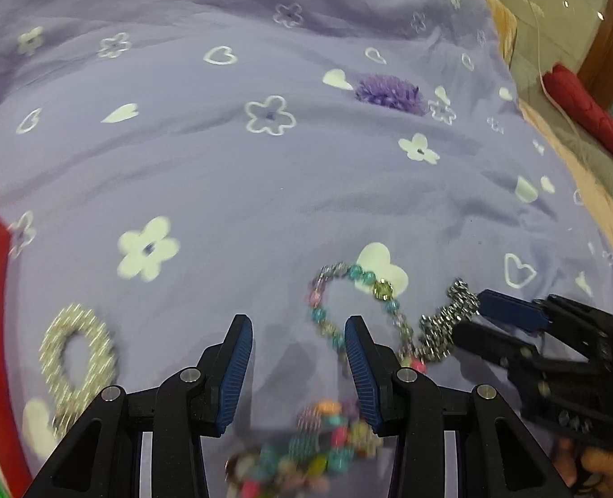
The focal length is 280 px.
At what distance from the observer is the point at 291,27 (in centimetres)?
30.9

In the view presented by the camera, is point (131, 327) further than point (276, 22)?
No

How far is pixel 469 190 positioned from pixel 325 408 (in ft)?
0.735

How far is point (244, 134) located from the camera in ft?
0.679

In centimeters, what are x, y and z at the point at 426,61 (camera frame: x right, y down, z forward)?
(21.9, -33.9, 38.4)

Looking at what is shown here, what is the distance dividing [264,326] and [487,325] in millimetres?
154

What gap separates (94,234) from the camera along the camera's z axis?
149mm

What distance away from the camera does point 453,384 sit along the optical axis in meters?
0.136

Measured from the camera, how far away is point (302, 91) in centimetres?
26.8

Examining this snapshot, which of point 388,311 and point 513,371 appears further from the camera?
point 388,311

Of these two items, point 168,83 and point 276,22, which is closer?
point 168,83

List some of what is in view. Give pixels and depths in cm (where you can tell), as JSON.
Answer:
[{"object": "pearl bracelet", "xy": [77, 361]}, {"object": "red cushion", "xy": [588, 114]}, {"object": "silver chain", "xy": [445, 321]}, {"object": "purple flower clip", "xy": [389, 91], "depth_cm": 25.1}, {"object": "colourful chunky bead bracelet", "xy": [292, 460]}, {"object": "pastel glass-bead bracelet", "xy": [347, 303]}]

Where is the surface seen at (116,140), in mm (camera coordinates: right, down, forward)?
(-161, -94, 182)

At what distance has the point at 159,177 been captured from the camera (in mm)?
175

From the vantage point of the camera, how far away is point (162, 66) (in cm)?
23.4

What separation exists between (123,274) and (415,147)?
0.875 ft

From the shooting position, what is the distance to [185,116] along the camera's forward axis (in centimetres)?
20.3

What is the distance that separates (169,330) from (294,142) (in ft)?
0.546
